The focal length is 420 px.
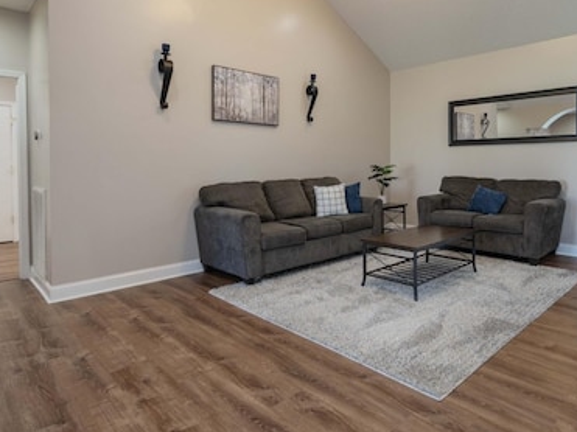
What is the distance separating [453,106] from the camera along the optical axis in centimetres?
543

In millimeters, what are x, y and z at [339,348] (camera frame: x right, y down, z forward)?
(309, 750, 2512)

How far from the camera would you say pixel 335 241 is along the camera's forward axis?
434cm

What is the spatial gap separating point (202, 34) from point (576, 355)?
13.0 ft

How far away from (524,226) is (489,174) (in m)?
1.30

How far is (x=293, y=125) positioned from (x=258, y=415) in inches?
143

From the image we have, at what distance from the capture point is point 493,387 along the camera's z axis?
204cm

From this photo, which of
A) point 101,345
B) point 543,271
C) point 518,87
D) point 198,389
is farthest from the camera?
point 518,87

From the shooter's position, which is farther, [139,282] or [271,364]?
[139,282]

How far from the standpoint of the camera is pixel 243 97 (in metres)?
4.45

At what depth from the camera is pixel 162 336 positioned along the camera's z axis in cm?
282

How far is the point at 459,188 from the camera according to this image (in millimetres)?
5198

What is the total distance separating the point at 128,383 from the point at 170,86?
2644mm

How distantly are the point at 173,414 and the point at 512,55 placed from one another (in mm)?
5132

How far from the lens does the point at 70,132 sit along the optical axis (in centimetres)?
349

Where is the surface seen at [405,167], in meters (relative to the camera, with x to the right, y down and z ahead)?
(1.76, -0.75, 6.15)

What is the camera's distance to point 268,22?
460 cm

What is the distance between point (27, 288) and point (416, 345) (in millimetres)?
3359

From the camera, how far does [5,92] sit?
6038 millimetres

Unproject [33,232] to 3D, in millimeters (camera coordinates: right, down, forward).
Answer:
(-2321, 120, 4149)

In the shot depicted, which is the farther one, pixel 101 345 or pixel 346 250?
pixel 346 250

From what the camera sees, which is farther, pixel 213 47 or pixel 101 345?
pixel 213 47

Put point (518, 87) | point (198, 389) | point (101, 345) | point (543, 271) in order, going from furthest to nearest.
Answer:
point (518, 87) > point (543, 271) > point (101, 345) > point (198, 389)
